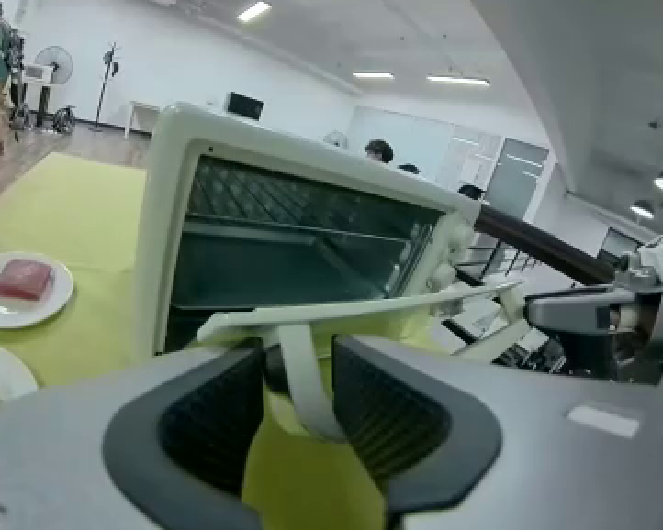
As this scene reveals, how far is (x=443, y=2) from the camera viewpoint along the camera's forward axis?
8.516 feet

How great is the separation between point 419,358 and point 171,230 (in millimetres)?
173

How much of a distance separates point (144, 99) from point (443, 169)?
605.3 centimetres

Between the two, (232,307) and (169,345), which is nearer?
(169,345)

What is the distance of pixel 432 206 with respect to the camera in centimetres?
33.9

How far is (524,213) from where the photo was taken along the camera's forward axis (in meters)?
4.284

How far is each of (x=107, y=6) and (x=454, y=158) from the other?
720.4cm

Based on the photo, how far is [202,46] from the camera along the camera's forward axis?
12.993 ft

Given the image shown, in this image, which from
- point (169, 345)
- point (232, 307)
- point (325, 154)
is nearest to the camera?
point (325, 154)

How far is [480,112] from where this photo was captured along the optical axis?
463.8 cm

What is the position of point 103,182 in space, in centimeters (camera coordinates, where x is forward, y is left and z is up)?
(58.9, 62.2, 20.1)

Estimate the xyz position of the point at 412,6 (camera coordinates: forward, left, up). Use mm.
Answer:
(2860, -1293, 3616)

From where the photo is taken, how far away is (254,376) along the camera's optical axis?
96 mm

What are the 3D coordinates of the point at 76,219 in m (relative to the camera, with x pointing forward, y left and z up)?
(0.412, 0.499, 0.067)

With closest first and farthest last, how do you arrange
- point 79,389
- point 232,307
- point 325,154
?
point 79,389
point 325,154
point 232,307

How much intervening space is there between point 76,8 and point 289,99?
466.7 centimetres

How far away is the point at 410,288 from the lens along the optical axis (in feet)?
1.361

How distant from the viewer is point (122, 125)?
394.8cm

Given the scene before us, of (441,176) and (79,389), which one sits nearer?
(79,389)

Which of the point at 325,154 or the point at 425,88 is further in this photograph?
the point at 425,88

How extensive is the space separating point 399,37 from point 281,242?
202.28 inches

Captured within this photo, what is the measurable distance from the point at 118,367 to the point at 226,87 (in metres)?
5.997

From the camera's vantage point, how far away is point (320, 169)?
0.216 m
